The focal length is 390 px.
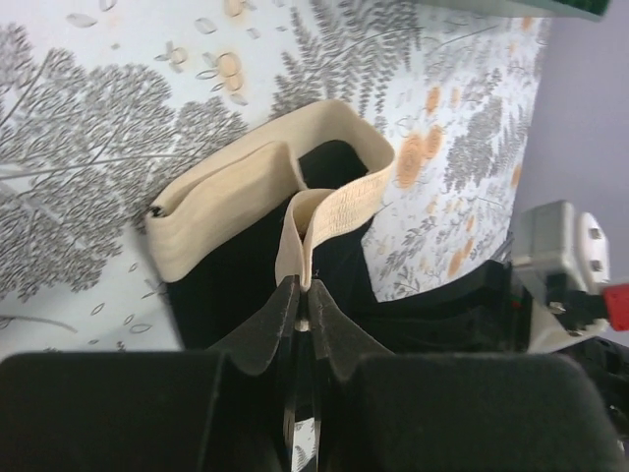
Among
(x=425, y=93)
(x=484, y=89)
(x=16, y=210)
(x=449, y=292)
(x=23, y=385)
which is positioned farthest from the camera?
(x=484, y=89)

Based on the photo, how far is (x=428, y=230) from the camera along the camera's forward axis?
15.56 inches

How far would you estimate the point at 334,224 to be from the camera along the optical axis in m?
0.163

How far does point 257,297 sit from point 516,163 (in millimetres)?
521

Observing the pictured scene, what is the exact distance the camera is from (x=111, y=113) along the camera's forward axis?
140 millimetres

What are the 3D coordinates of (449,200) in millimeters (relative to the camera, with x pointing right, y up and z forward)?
(154, 43, 415)

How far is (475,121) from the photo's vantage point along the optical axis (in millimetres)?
407

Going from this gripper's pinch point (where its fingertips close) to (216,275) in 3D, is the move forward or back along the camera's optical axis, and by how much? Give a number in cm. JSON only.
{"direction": "forward", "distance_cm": 4.8}

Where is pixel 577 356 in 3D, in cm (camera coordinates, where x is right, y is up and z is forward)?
(15.8, -6.8, 22.2)

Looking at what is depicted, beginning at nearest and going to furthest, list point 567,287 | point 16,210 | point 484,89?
point 16,210, point 567,287, point 484,89

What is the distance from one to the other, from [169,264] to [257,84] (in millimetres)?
94

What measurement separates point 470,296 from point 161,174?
7.49 inches

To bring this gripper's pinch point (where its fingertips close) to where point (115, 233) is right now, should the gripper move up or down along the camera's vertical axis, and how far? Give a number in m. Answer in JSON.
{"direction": "up", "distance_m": 0.020}

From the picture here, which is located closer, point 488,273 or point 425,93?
point 488,273

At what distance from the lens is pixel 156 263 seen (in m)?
0.169

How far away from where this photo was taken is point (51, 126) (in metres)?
0.127

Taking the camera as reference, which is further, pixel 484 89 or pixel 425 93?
pixel 484 89

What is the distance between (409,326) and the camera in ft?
0.851

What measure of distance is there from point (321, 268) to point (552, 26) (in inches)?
20.94

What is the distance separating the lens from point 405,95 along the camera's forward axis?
289 mm

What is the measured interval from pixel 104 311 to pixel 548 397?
0.166m

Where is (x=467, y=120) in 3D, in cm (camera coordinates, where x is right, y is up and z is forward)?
(16.4, 12.1, 39.0)

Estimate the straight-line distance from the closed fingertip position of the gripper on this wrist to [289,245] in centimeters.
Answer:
1.7

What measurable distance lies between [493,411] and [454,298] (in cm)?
23.1

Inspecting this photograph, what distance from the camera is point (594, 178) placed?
586 millimetres

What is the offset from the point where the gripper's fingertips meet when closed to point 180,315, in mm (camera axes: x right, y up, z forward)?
(-60, -19, 37)
